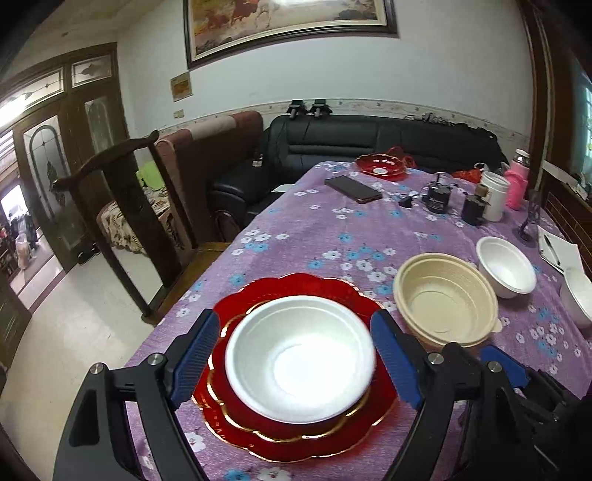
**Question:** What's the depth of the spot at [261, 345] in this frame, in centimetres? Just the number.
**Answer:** 21.9

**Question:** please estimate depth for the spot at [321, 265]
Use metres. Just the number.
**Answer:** 0.353

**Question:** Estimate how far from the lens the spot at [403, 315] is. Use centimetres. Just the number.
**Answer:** 21.4

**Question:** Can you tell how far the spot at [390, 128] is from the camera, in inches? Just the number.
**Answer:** 50.8

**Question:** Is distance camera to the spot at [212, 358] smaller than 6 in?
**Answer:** nope

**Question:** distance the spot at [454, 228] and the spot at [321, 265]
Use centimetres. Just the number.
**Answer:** 31.2

